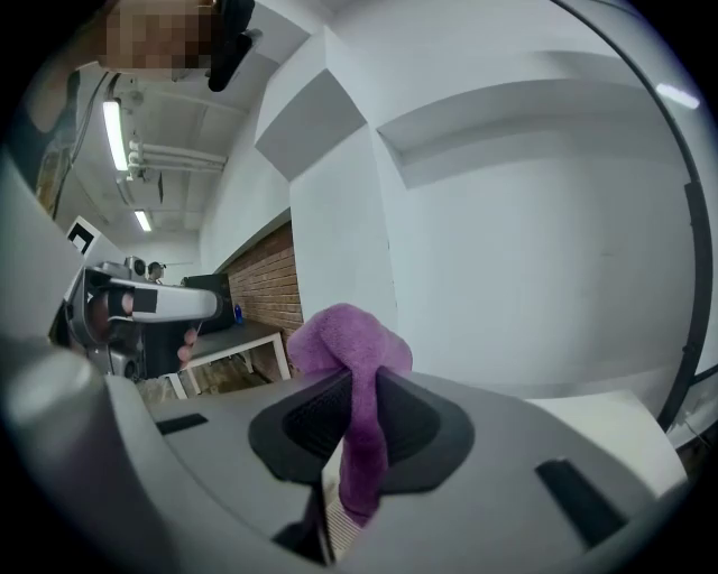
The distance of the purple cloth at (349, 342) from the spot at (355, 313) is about 1.9 centimeters.
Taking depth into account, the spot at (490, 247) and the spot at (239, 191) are 178.6 centimeters apart.
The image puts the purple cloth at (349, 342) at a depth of 10.1 centimeters.
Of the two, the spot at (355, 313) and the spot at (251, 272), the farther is the spot at (251, 272).
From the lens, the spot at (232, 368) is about 197.8 centimeters away.
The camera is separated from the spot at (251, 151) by 101.9 centimeters.
